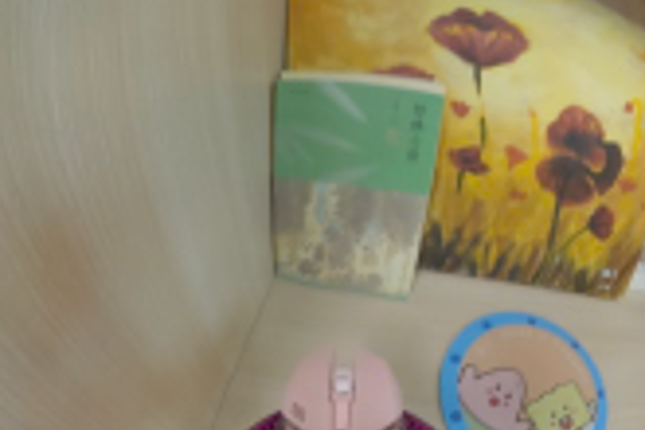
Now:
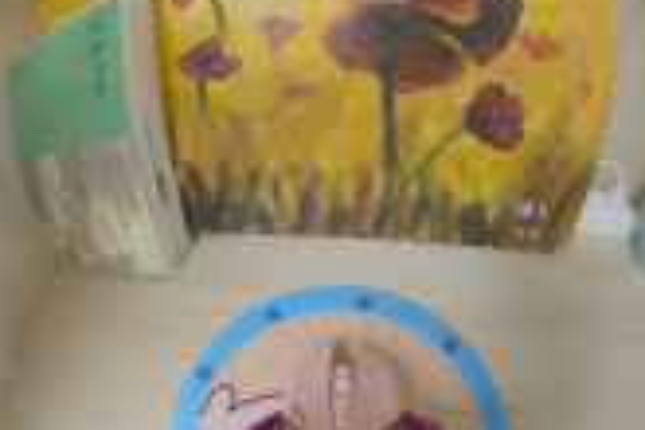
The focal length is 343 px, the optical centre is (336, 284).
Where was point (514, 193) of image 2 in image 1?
[602, 264]
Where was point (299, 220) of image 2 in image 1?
[493, 270]
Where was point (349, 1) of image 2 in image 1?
[551, 150]
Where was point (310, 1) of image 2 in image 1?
[534, 144]
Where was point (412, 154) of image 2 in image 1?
[561, 239]
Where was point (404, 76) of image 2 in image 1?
[567, 197]
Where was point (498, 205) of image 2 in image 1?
[594, 270]
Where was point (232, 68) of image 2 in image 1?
[484, 170]
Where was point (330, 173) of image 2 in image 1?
[519, 244]
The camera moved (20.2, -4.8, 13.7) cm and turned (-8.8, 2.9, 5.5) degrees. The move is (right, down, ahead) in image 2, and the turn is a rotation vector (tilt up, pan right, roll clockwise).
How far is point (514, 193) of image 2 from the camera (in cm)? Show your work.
Match in image 1: (602, 264)
Lens distortion: too large to triangulate
Depth by eye ≈ 22.9 cm
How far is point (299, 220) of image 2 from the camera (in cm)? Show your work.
Match in image 1: (493, 270)
Lens distortion: too large to triangulate
Depth by eye ≈ 26.9 cm
